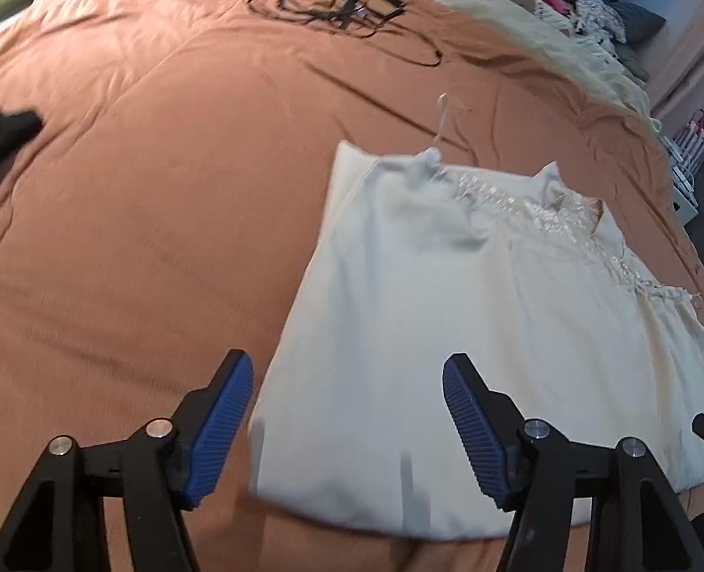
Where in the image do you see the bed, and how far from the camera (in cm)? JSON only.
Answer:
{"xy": [142, 221], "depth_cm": 21.7}

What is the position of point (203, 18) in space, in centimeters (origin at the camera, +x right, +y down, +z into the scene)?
(-22.9, -40.9, 40.6)

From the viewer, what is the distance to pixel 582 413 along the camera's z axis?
0.25 m

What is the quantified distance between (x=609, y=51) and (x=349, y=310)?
2143 mm

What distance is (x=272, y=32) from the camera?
0.44m

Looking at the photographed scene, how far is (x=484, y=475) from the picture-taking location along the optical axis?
7.5 centimetres

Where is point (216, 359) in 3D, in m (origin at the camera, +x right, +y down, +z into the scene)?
(-0.076, 0.042, 0.191)

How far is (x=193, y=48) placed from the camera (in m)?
0.36

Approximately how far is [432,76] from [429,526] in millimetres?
612

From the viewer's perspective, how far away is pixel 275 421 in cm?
16.4

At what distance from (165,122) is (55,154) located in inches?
4.29

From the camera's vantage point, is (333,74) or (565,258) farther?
(333,74)

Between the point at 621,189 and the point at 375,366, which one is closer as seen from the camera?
the point at 375,366

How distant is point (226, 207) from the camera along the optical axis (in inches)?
9.77

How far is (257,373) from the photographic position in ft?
0.65

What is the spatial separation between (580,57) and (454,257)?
1.10 meters

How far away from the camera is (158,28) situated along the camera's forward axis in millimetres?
361

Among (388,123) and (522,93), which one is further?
(522,93)
